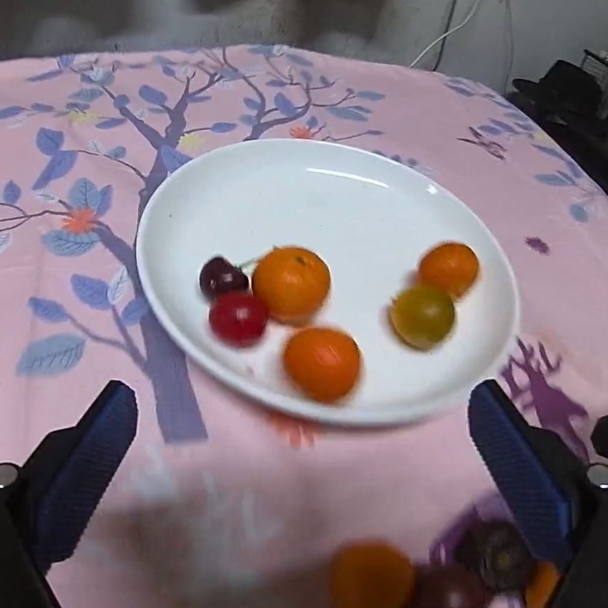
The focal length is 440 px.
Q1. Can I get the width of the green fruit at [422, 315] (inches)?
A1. Approximately 1.5 inches.

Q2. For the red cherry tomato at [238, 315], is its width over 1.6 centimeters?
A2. Yes

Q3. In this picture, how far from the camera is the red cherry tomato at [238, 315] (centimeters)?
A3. I'd estimate 21.9 centimeters.

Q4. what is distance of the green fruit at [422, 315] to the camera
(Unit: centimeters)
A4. Close to 23.9 centimeters.

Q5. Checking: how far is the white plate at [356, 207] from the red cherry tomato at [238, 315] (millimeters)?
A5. Estimated: 166 millimeters.

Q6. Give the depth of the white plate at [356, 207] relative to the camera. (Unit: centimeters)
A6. Looks like 34.7 centimeters.

